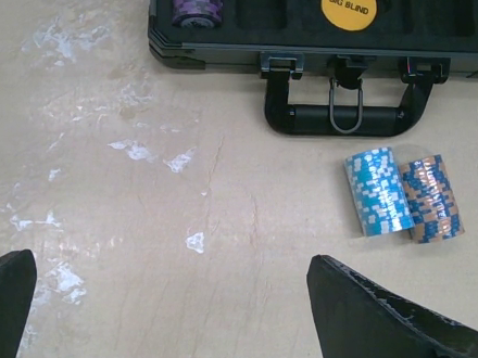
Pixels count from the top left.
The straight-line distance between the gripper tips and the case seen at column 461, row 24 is 0.377 metres.
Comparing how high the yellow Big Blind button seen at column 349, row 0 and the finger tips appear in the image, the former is higher.
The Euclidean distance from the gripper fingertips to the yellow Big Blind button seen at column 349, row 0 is 0.338 metres.
